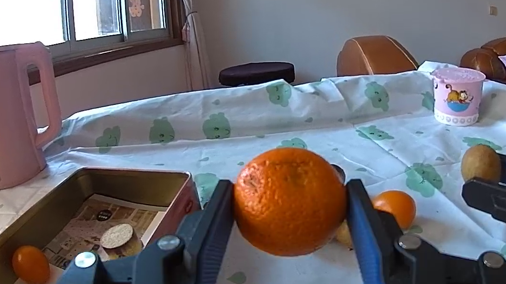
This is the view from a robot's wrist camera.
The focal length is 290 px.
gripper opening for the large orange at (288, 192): 0.04 m.
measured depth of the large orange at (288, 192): 0.10 m.
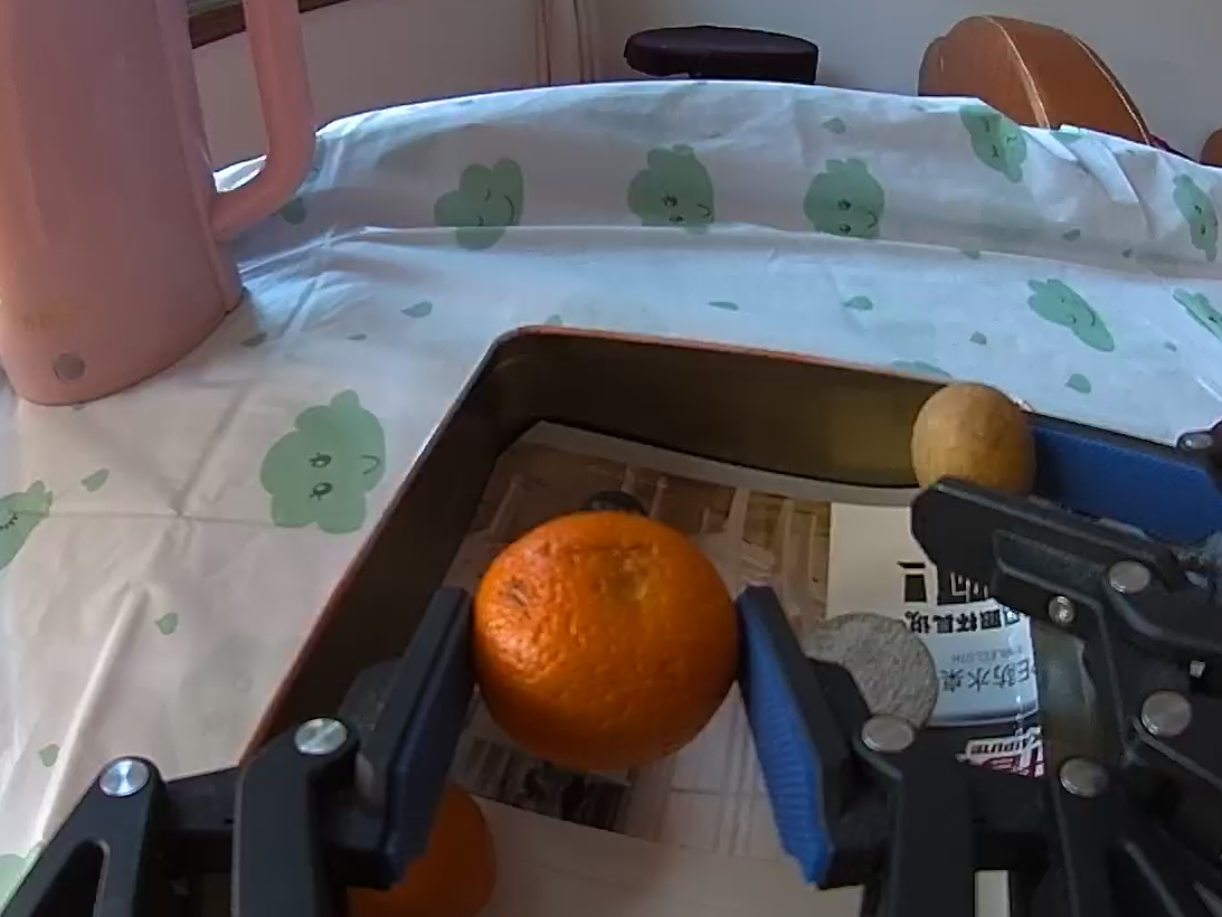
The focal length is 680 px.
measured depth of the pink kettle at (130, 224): 0.23 m.
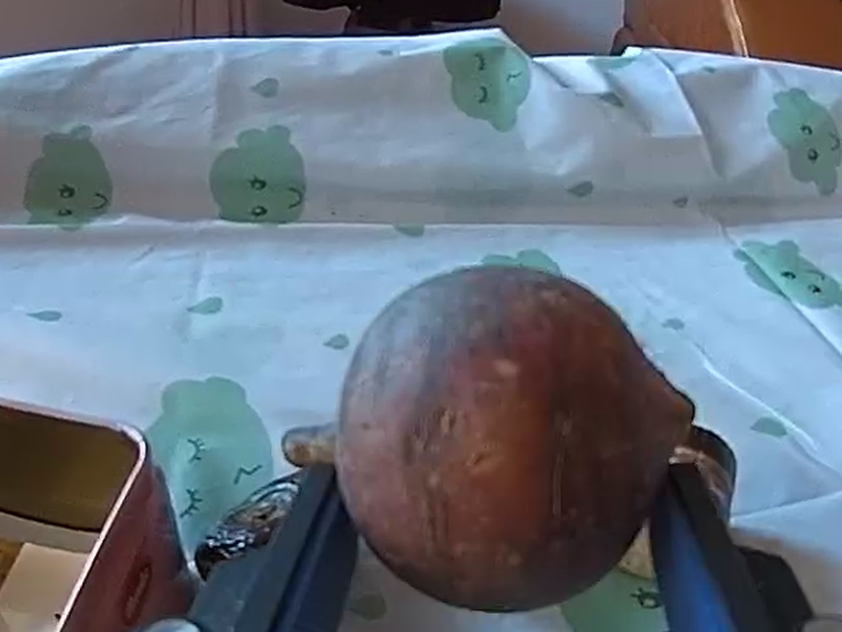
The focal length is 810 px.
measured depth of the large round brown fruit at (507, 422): 0.10 m.
